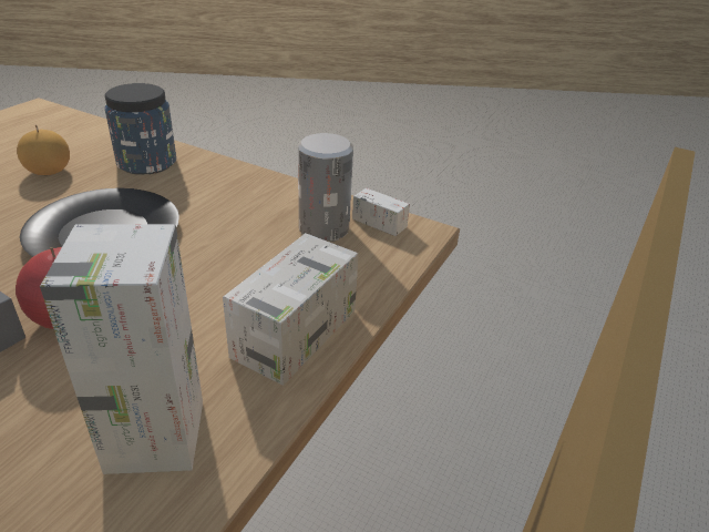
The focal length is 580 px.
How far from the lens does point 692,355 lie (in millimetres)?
1972

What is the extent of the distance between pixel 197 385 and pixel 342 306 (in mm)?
171

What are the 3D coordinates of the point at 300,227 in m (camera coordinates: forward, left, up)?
(0.742, 0.068, 0.049)

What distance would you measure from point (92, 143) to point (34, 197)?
180 mm

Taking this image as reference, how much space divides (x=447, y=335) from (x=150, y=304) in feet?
5.59

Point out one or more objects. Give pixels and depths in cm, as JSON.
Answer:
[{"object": "jar", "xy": [140, 128], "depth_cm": 81.5}, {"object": "box", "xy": [129, 344], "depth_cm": 38.0}, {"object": "can", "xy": [325, 185], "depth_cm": 68.7}]

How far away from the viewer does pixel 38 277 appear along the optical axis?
0.54 metres

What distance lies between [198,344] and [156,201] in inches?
10.96

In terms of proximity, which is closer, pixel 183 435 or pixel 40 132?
pixel 183 435

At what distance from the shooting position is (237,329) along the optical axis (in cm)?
53.4

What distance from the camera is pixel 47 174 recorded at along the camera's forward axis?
83.3 centimetres

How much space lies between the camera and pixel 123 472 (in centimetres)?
45.8

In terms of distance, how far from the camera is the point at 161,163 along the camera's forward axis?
0.86m

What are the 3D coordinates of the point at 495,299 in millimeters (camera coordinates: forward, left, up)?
(2165, -524, -125)

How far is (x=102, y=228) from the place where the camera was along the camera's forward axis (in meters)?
0.40

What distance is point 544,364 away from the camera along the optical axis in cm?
190.3

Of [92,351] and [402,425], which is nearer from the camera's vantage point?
[92,351]

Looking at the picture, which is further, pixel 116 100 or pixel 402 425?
pixel 402 425
